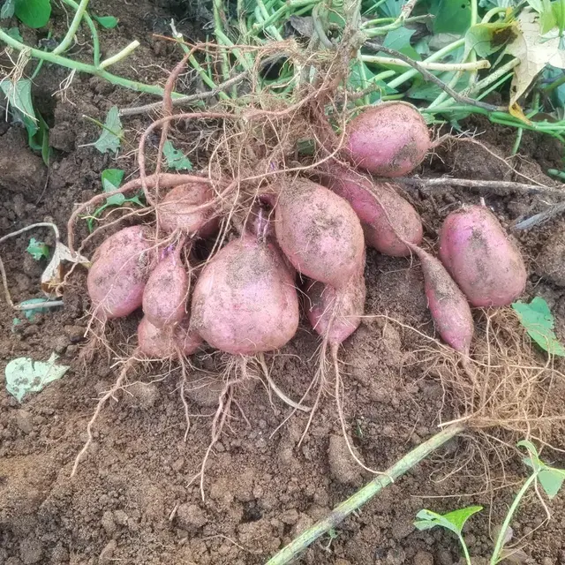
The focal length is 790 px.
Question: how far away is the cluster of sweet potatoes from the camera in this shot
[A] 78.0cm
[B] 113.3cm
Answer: [A] 78.0cm

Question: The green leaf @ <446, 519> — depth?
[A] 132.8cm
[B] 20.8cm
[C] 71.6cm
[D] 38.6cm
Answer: [C] 71.6cm

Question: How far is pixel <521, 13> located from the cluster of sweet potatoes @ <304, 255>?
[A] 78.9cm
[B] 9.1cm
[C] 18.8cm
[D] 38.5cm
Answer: [D] 38.5cm

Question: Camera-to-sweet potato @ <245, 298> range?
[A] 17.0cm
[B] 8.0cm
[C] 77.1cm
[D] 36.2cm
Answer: [C] 77.1cm

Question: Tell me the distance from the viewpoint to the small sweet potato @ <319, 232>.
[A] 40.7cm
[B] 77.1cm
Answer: [B] 77.1cm

